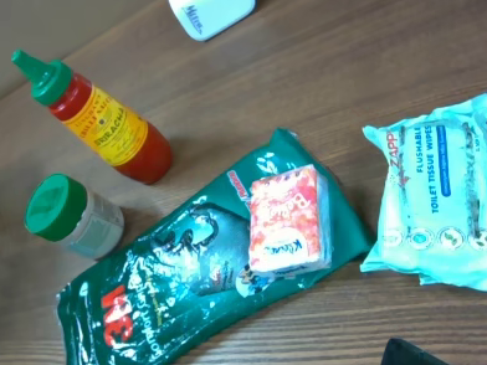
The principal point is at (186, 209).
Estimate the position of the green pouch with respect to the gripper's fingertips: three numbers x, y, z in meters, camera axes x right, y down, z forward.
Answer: [-0.012, 0.034, 0.254]
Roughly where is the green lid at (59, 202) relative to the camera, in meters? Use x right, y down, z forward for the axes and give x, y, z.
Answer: [-0.120, -0.007, 0.381]
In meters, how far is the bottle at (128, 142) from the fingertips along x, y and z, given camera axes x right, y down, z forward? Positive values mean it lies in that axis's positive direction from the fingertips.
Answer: [-0.055, -0.101, 0.296]
